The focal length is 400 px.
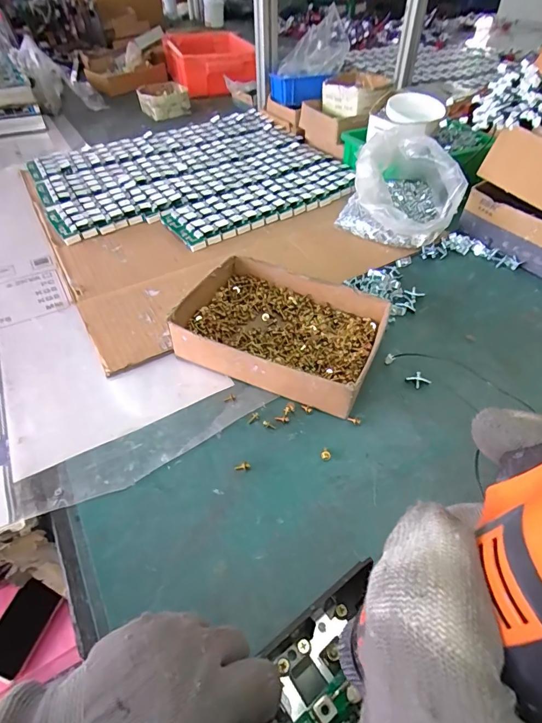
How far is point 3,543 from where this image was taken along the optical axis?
323 mm

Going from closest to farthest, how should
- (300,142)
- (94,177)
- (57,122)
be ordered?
(94,177), (300,142), (57,122)

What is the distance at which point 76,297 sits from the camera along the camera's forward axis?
1.745 feet

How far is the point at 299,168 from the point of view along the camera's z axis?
779 millimetres

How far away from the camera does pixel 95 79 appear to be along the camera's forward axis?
1324mm

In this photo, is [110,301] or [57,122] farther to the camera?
[57,122]

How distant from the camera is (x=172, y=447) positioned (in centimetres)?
37.4

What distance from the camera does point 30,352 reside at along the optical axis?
464 mm

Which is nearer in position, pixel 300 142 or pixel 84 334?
pixel 84 334

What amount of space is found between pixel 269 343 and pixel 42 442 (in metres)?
0.248

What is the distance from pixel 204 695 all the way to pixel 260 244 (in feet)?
1.829

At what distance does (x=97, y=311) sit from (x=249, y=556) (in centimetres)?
35.5

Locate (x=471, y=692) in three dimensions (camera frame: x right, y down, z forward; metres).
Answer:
(0.035, 0.057, 0.069)

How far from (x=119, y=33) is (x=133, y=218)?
1499 millimetres

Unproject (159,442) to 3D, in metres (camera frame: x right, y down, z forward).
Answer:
(-0.106, 0.077, 0.377)

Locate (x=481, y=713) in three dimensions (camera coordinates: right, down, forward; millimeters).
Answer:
(36, 60, 68)

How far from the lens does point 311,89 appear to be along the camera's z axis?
913mm

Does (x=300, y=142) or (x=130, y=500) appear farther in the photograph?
(x=300, y=142)

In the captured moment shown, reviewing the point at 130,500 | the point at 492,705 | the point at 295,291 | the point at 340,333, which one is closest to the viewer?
the point at 492,705

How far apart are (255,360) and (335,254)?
307mm

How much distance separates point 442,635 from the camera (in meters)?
0.072

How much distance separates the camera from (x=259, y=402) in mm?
408

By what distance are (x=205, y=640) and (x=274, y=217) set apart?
0.601 meters
